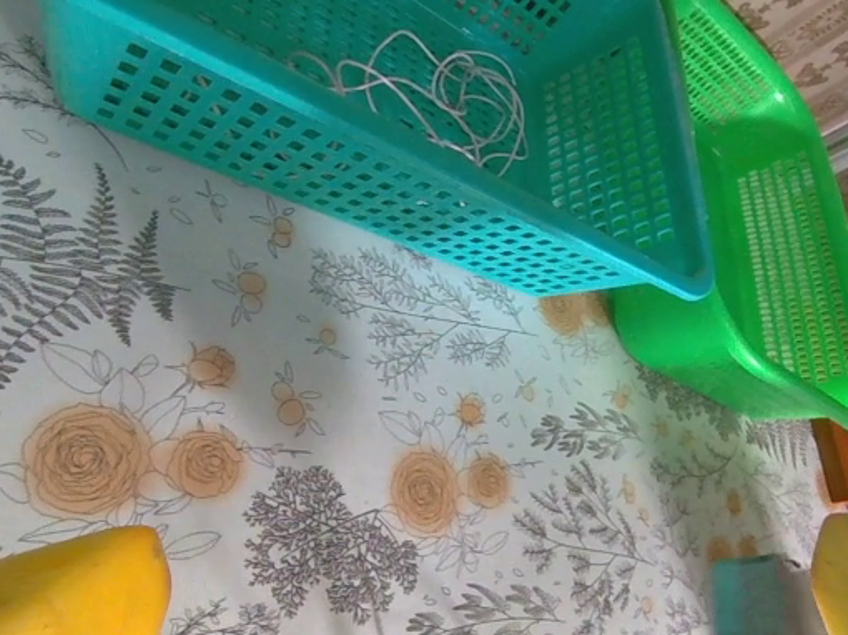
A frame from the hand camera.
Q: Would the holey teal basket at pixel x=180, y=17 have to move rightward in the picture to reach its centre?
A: yes
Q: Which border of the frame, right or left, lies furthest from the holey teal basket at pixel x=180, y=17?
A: right
